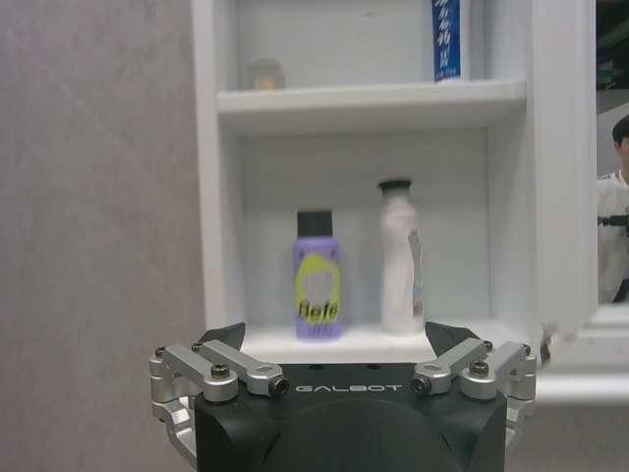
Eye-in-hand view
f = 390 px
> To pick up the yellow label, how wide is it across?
4.0 cm wide.
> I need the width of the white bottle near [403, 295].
Best guess: 3.5 cm.
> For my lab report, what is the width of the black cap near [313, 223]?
The black cap near [313, 223]: about 3.1 cm.
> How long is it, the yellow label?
Roughly 6.4 cm.
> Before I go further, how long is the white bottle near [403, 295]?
14.4 cm, roughly.
